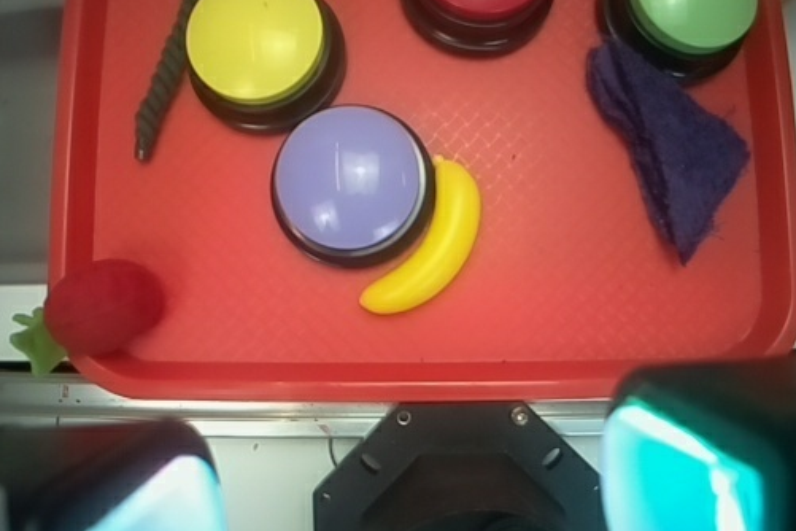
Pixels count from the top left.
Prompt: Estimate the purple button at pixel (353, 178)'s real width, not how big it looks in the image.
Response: 3.2 in or so.

